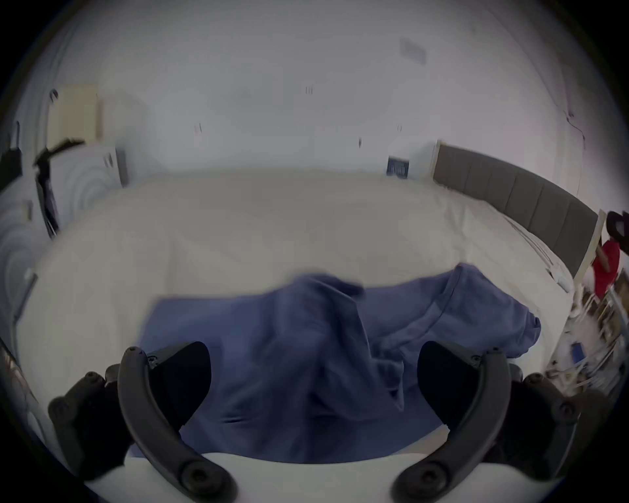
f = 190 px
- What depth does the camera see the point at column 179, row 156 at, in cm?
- 55.4 cm
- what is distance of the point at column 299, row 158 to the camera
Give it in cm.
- 64.5 cm
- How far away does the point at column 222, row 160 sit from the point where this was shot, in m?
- 0.605 m
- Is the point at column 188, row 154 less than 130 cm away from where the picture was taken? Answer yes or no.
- yes
